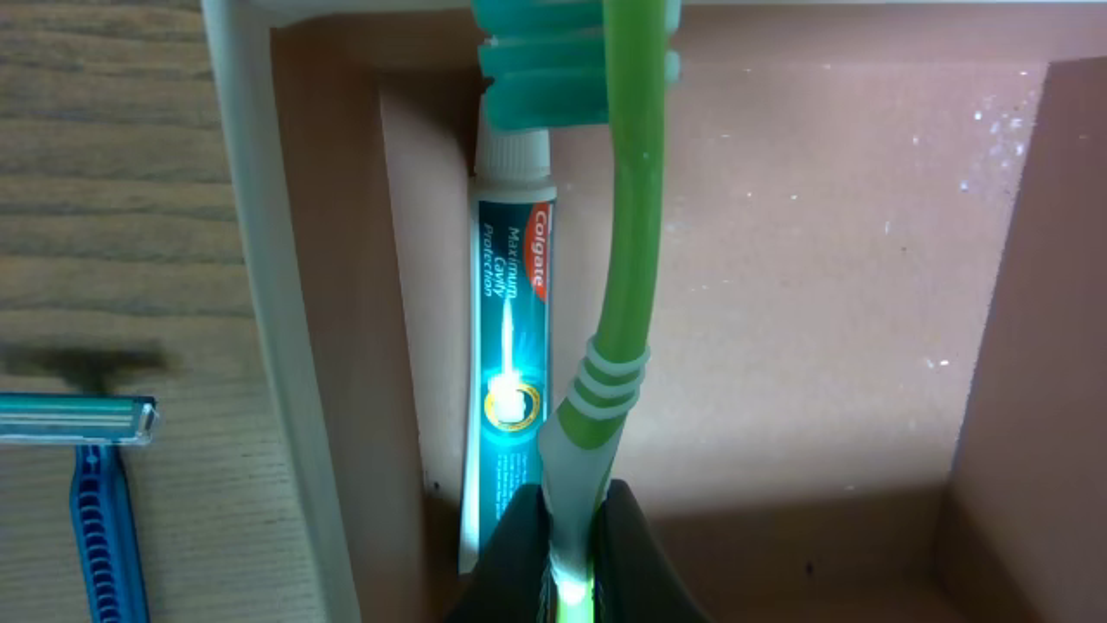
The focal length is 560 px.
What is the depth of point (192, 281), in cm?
14.6
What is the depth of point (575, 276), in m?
0.155
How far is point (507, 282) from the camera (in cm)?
13.2
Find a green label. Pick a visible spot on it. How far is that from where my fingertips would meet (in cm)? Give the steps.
Where the fingertips would meet: at (552, 511), depth ~ 9.5 cm
Green label: at (512, 225), depth ~ 12.7 cm
Forward = object depth - fingertip depth = 12.7 - 9.5 = 3.2 cm
Right of the fingertips ~ -0.9 cm
Down from the fingertips ~ -5.3 cm
Distance = sqrt(forward**2 + right**2 + down**2) = sqrt(3.2**2 + (-0.9)**2 + (-5.3)**2) = 6.3 cm
